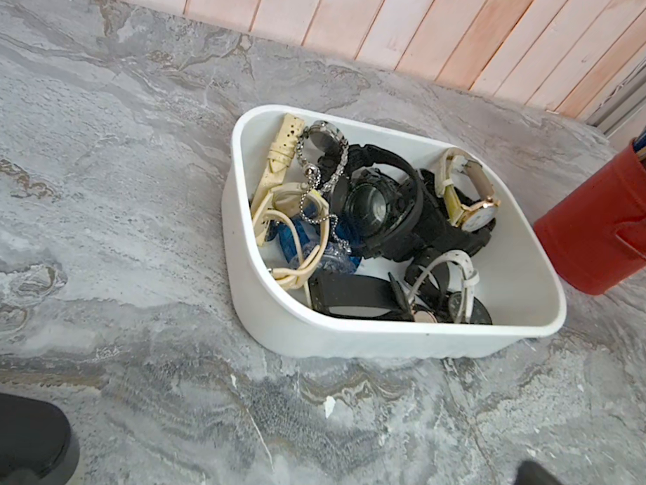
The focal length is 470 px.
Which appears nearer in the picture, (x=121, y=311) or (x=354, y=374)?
(x=121, y=311)

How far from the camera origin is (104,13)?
39.6 cm

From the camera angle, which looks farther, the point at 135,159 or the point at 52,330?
the point at 135,159

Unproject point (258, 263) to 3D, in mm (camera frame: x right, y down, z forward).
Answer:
(-34, 10, 243)

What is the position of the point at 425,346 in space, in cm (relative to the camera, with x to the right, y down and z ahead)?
(6.1, 5.9, 30.3)

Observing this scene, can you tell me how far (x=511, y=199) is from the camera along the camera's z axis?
38.9cm

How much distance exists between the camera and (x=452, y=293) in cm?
33.4

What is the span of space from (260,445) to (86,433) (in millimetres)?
90

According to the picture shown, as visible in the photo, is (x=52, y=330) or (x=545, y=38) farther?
(x=545, y=38)

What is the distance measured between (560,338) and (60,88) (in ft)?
1.479

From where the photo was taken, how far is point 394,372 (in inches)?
13.03

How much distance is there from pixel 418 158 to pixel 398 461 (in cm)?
21.4

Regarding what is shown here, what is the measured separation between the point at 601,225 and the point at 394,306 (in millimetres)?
260

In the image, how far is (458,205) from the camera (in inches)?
14.19

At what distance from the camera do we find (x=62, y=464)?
167 mm

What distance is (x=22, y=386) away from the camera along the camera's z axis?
0.220 metres

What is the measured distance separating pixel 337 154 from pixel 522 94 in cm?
51.1

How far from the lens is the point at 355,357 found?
316 mm

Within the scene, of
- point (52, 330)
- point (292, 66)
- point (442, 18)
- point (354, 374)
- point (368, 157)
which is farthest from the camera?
point (442, 18)

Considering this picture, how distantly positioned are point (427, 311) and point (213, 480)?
0.177 m

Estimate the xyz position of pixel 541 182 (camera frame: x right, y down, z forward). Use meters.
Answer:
(0.254, -0.067, 0.582)

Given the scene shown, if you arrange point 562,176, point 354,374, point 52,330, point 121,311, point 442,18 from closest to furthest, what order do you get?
1. point 52,330
2. point 121,311
3. point 354,374
4. point 442,18
5. point 562,176

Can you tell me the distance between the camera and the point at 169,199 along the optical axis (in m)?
0.321
